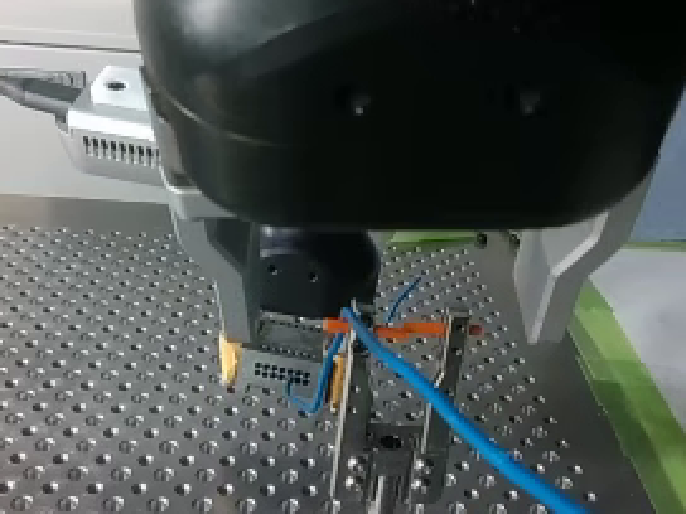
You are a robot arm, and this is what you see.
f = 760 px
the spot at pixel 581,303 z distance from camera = 56.7 cm
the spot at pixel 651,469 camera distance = 40.6 cm
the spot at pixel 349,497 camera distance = 21.7 cm
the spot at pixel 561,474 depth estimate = 39.4 cm
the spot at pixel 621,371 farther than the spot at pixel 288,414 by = 7.2 cm
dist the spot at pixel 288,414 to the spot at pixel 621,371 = 22.0 cm
